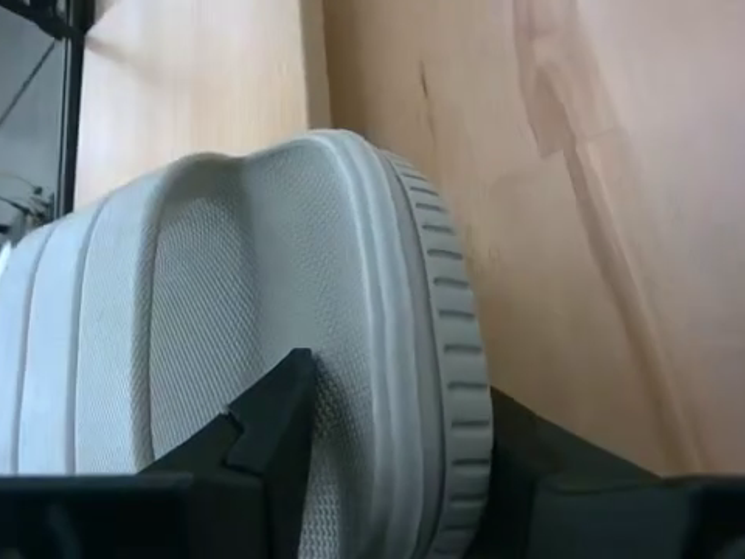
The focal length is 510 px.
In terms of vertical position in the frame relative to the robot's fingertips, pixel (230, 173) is further up.
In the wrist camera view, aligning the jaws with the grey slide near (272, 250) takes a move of 1 in to the left and 1 in up.
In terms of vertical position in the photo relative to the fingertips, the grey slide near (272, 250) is further up.
